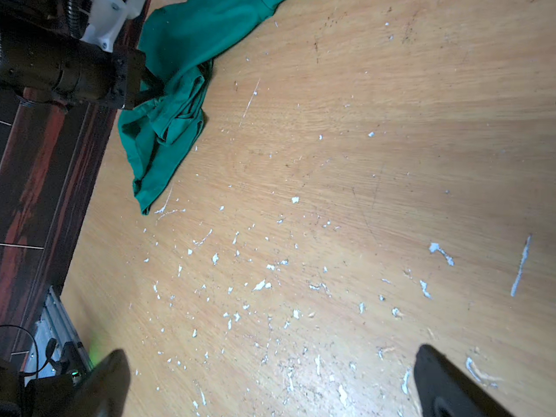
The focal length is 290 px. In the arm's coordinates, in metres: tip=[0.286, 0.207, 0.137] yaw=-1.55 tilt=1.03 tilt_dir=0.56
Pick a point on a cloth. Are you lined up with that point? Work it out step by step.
Cloth: pixel (191, 30)
Going straight down, the gripper lands at: (393, 336)
Error right in the image ≈ -0.213 m
Error up in the image ≈ 0.373 m
Image right, in the arm's axes = (cos(yaw), sin(yaw)) = (cos(-1.55), sin(-1.55)) = (0.021, -1.000)
Image up, in the arm's axes = (-sin(yaw), cos(yaw)) = (1.000, 0.021)
Move = error right · image right + error up · image up = -0.213 · (0.021, -1.000) + 0.373 · (1.000, 0.021) = (0.369, 0.221) m
Goal = tip + move = (0.286, 0.207) + (0.369, 0.221) = (0.655, 0.428) m
Distance to move = √(0.369² + 0.221²) = 0.430 m
Lined up (within 0.02 m)? 0.430 ≥ 0.02, so no
